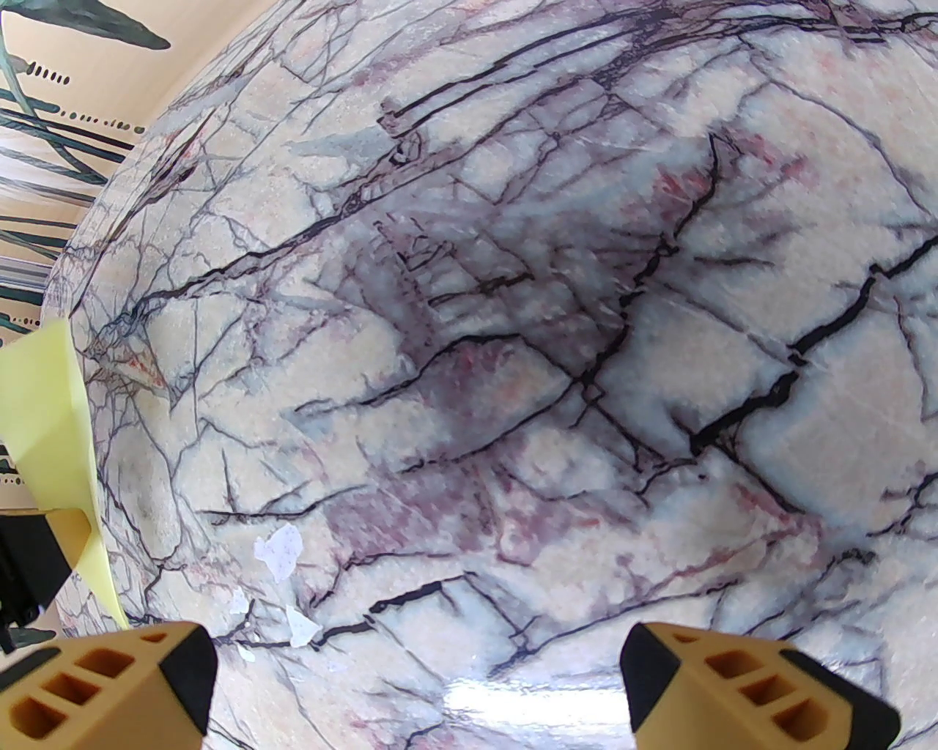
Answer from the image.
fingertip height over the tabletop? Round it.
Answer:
I'd estimate 0.06 metres.
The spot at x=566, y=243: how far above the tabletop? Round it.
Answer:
Its height is 0.00 metres.
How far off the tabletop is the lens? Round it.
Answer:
It's 0.14 metres up.
